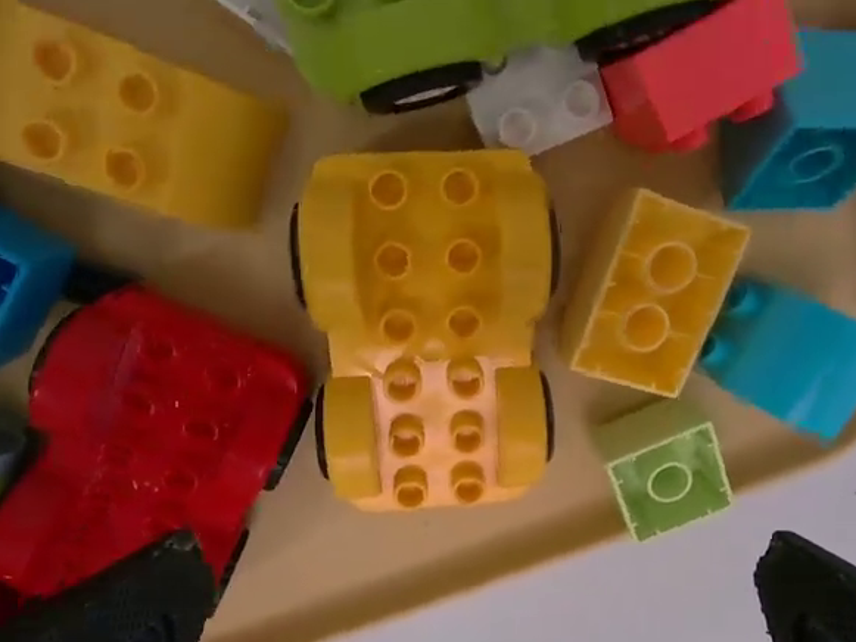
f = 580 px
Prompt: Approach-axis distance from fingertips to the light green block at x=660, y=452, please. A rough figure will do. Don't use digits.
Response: Three inches.

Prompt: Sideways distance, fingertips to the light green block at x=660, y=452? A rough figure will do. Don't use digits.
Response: Right: two inches.

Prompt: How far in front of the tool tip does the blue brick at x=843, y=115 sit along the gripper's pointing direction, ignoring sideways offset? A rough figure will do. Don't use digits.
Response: Three inches.

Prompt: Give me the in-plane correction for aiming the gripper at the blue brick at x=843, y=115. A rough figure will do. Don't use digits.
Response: Right: three inches / up: three inches.

